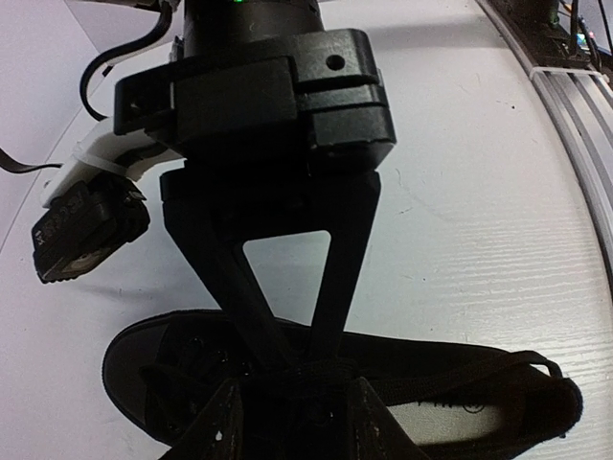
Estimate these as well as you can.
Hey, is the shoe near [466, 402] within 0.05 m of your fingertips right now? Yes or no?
No.
